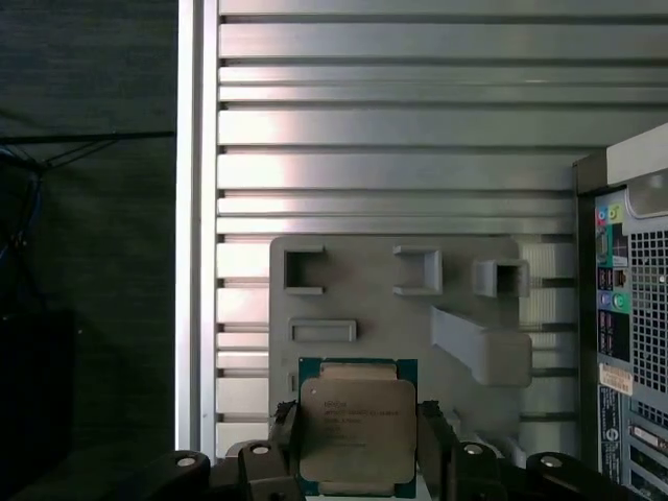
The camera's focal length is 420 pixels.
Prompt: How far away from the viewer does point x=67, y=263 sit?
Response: 120.5 cm

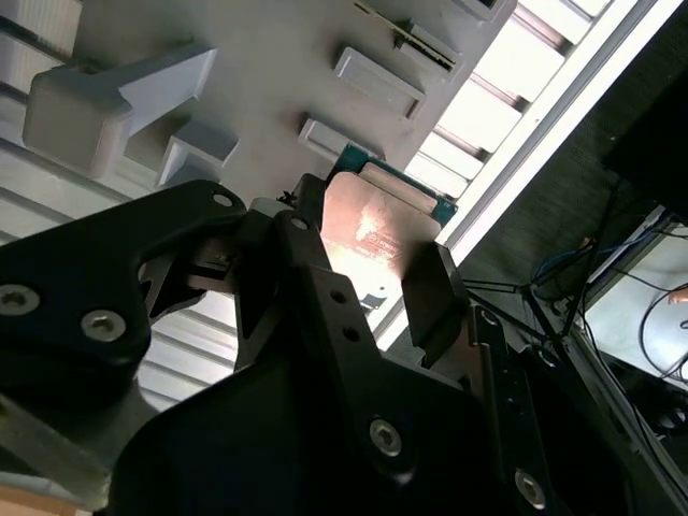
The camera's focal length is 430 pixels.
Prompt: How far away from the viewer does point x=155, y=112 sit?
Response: 20.9 cm

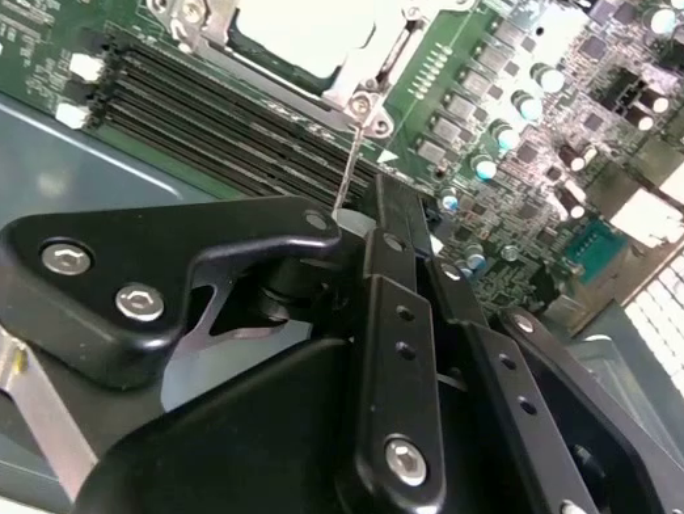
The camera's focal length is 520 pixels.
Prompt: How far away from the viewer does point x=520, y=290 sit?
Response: 24.8 cm

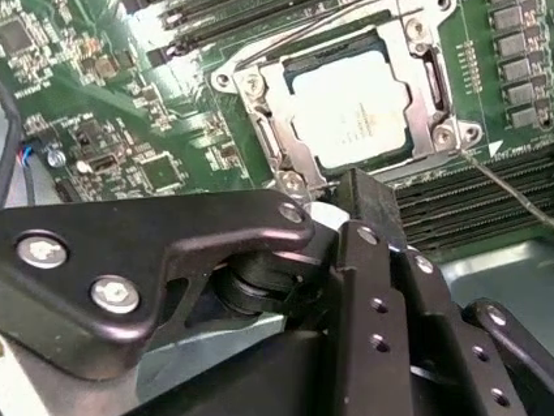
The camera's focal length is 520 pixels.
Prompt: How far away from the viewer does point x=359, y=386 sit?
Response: 6.9 cm

